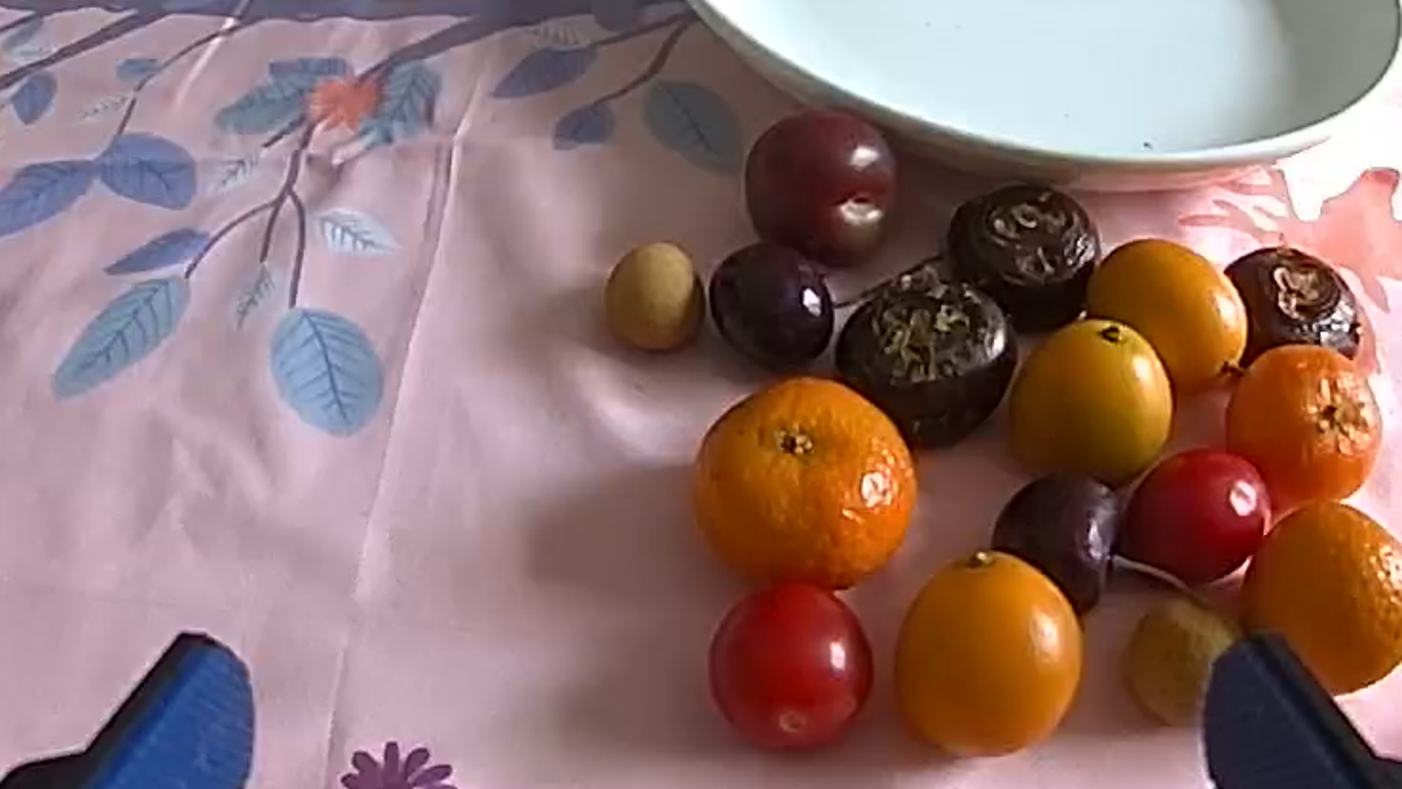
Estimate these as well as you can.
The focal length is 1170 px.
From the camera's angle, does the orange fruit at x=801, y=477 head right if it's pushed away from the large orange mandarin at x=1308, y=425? no
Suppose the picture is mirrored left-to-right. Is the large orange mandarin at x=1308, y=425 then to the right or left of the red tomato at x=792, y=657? left
